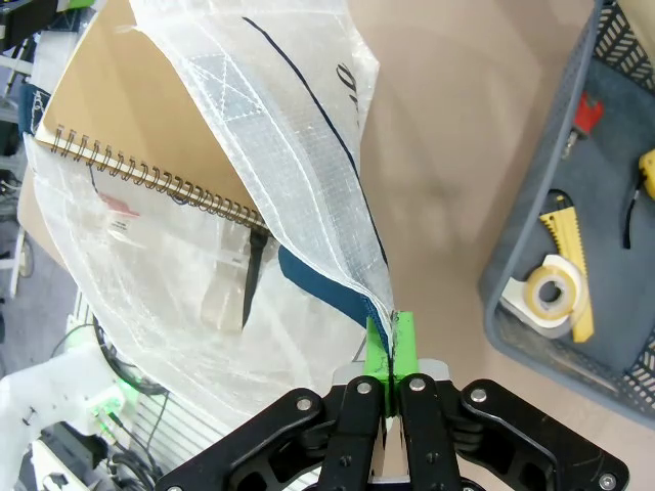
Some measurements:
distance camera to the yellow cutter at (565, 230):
29 cm
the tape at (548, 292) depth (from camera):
30 cm
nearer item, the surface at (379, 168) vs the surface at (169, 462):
The surface at (379, 168)
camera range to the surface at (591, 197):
29 cm
